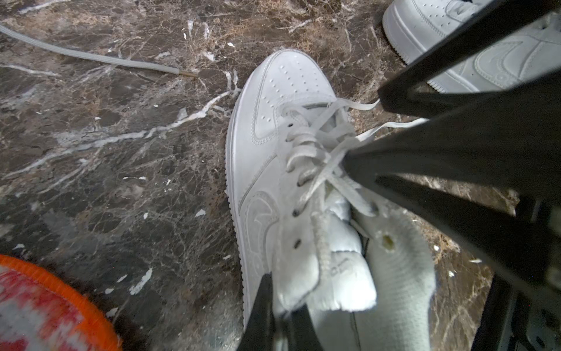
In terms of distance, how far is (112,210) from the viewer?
0.150m

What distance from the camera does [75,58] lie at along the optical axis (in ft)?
0.587

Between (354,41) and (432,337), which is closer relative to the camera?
(432,337)

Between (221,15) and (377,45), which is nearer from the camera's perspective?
(221,15)

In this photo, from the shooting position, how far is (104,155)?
160mm

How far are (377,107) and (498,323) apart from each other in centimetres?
24.7

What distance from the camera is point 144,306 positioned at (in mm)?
137

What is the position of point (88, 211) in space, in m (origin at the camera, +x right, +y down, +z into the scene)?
(-0.139, 0.029, 0.146)

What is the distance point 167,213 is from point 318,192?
0.433 ft

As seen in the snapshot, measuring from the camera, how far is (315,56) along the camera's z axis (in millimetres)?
258

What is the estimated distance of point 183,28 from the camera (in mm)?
219

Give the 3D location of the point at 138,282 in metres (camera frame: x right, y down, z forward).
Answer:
(-0.098, 0.075, 0.141)

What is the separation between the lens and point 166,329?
0.136 meters

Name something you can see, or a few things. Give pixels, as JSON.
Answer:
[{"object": "insole", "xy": [395, 273]}]

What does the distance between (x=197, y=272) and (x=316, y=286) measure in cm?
12.1

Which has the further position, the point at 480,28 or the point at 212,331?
the point at 212,331

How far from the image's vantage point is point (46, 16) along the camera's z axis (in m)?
0.184

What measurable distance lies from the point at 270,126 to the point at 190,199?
8.9cm
